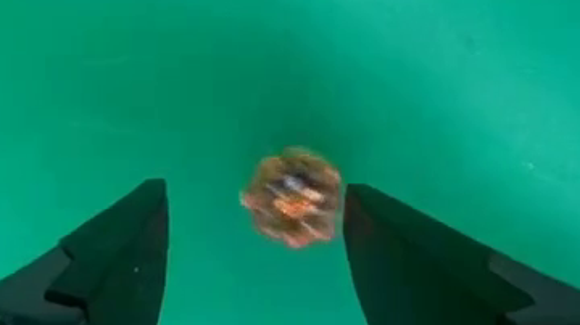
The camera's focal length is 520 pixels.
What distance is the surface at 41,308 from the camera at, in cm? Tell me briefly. Estimated at 5.5 cm.
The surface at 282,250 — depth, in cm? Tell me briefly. Maybe 13.3 cm.
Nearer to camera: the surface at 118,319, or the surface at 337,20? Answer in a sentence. The surface at 118,319 is closest.
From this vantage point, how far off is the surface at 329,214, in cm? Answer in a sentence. I'd say 12.3 cm.
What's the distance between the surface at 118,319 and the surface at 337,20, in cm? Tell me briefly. Roughly 8.0 cm.
